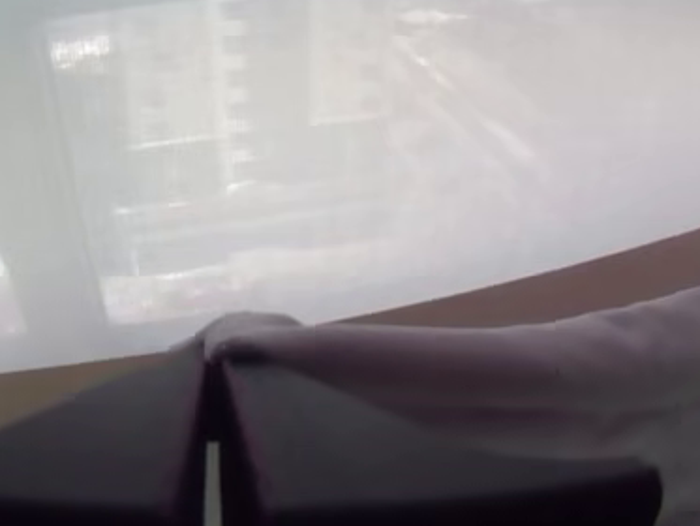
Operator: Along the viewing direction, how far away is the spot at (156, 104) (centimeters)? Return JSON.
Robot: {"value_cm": 51.0}
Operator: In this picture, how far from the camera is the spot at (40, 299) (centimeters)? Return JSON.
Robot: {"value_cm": 58.5}
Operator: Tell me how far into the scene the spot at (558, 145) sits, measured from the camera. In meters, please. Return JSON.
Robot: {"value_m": 0.670}
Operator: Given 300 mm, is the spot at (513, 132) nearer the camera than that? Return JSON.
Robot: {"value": false}
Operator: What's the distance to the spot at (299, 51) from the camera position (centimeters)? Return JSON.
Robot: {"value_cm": 52.5}
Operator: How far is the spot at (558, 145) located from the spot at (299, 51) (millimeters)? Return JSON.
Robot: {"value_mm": 311}
